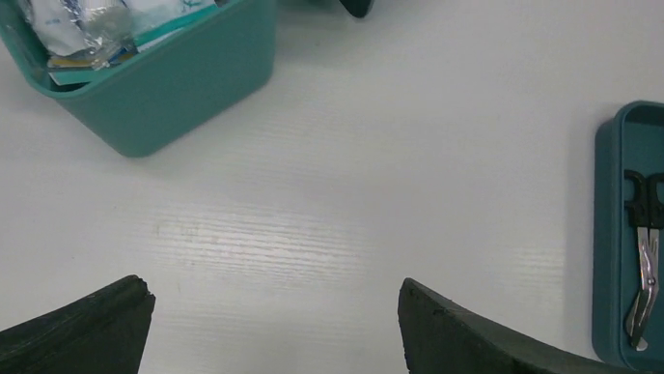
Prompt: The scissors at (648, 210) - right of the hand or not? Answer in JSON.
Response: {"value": true}

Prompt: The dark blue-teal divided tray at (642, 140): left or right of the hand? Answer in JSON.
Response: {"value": "right"}

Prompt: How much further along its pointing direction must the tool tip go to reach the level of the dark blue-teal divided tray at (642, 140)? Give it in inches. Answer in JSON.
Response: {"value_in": 8}

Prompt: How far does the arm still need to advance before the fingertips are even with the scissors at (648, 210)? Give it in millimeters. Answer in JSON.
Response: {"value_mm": 155}

